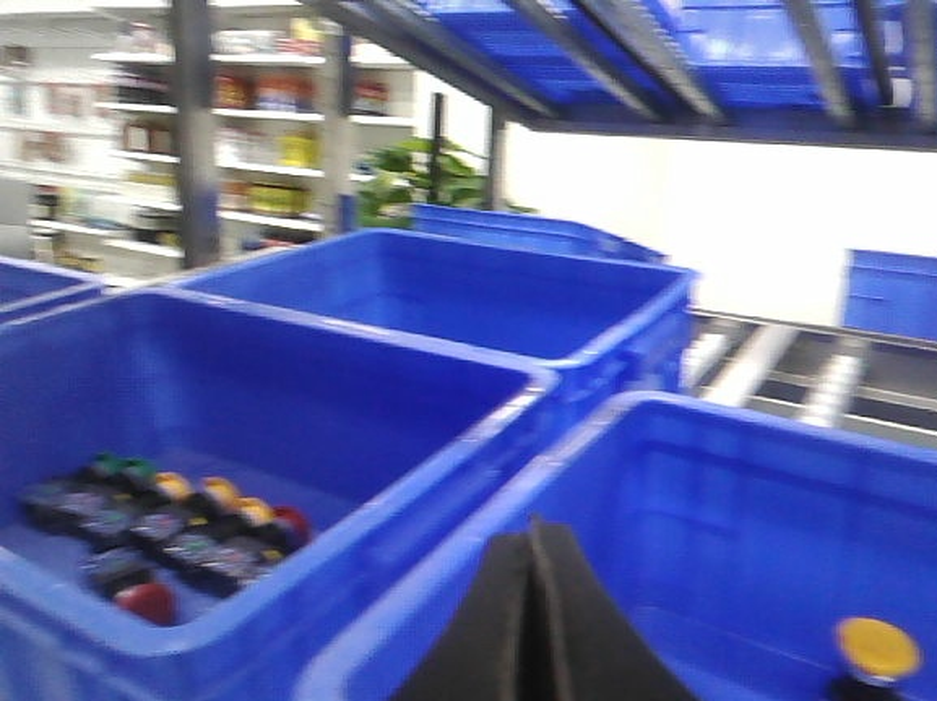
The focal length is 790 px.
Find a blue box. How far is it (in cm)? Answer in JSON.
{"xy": [463, 301], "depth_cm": 91.4}
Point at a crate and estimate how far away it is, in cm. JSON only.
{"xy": [384, 437], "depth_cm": 60.6}
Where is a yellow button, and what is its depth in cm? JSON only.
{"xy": [874, 645], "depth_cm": 40.4}
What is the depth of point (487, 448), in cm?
44.1
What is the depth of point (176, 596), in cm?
54.8
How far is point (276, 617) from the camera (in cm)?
32.5
